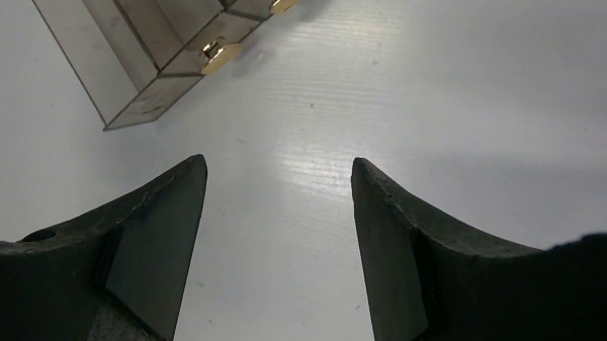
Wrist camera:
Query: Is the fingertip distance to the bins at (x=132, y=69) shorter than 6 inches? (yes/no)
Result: No
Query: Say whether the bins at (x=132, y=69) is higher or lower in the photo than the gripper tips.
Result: Higher
